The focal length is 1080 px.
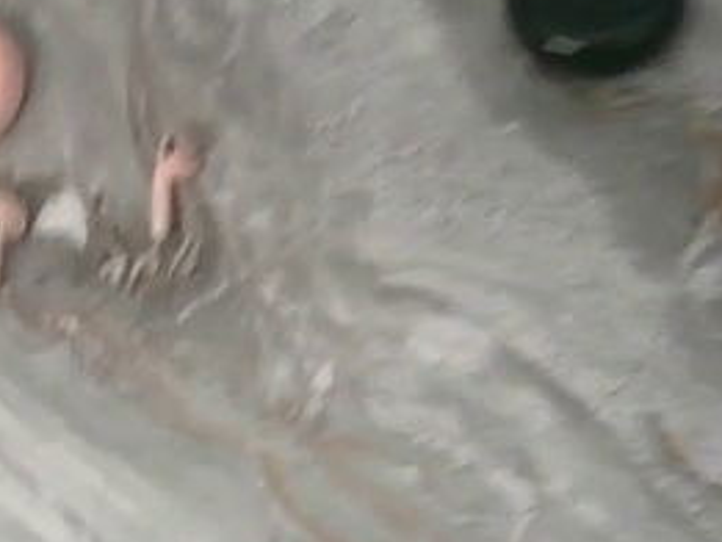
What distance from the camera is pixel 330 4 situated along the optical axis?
34.3 centimetres

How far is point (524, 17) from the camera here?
0.31 metres

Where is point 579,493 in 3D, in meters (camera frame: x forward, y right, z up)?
(0.289, 0.055, -0.057)

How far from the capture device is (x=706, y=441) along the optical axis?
0.937 feet

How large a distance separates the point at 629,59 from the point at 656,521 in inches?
4.74

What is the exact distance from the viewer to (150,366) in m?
0.33

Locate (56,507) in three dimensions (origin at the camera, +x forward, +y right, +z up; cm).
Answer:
(32.2, -9.3, -7.2)

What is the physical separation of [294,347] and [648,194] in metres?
0.11

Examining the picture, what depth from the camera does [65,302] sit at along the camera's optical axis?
0.34 m

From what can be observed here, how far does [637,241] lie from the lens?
302 millimetres

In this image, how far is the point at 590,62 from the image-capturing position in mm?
302

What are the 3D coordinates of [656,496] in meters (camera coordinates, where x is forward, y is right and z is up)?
(0.285, 0.073, -0.056)

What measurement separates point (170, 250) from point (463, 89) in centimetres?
10.1

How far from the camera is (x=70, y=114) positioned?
35.7cm

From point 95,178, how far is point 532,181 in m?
0.14

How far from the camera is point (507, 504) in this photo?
29.2cm

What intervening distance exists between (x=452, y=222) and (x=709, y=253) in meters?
0.07
